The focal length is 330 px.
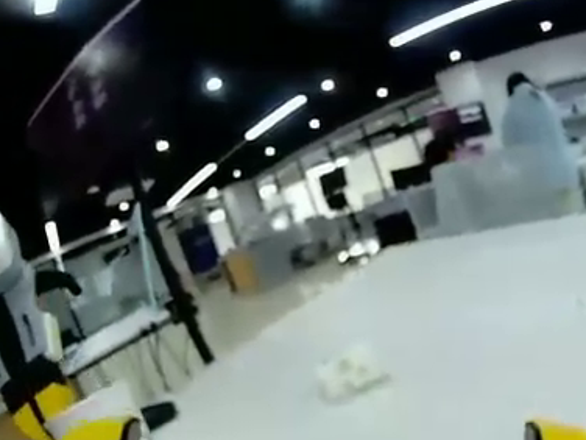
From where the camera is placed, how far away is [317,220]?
18.396 ft

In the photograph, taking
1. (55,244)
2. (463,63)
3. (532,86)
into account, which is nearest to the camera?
(532,86)

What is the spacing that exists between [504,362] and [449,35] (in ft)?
15.55

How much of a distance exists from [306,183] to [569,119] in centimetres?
433.5

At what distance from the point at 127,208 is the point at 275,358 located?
5.42m

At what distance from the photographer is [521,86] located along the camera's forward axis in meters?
1.79

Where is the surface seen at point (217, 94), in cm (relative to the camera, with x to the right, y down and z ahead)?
(-96.8, -160.7, 391.9)

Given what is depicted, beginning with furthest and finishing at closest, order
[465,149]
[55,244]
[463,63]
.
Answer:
1. [55,244]
2. [463,63]
3. [465,149]

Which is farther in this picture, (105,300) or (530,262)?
(105,300)

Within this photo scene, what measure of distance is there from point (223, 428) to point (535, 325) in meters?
0.47

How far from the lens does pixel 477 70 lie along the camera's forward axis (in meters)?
4.10

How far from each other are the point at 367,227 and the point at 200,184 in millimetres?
2862

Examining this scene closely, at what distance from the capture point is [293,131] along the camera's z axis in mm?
5749

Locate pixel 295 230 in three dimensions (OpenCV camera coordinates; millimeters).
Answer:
(40, 167, 5520)

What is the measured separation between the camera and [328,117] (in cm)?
575.6

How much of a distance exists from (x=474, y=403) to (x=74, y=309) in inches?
232.15

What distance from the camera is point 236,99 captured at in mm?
4181

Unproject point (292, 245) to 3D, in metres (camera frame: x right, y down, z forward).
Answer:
(-0.012, 0.424, 5.484)

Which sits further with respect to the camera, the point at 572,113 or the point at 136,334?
the point at 572,113

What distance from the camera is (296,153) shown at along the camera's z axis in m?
5.92

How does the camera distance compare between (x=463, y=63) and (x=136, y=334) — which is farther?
(x=463, y=63)

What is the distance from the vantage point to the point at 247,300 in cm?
519.9

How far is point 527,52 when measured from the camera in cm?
342.9
